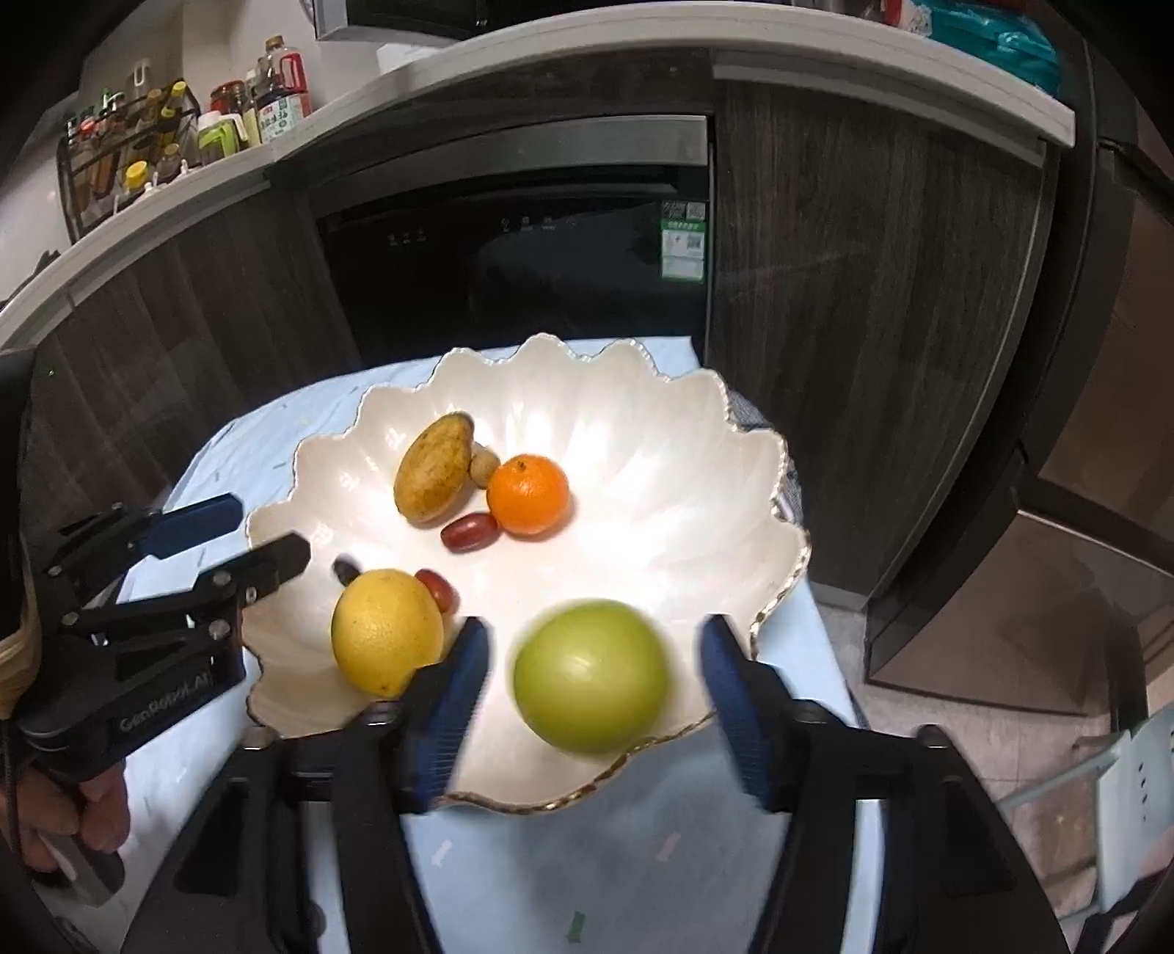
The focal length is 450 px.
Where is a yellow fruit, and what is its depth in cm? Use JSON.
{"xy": [385, 624], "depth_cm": 16.7}
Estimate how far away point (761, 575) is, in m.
0.17
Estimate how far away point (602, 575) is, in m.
0.24
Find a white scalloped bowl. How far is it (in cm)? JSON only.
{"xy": [679, 528], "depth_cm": 24.0}
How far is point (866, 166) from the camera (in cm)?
25.0
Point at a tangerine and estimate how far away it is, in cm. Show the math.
Position in the image: (527, 494)
Edges: (505, 461), (553, 528)
Apparent size = √((553 − 505)² + (528 − 461)²) = 82 px
Actual size ≈ 4.5 cm
Distance from the camera = focal length × actual size / apparent size = 450 × 4.5 / 82 = 24.7 cm
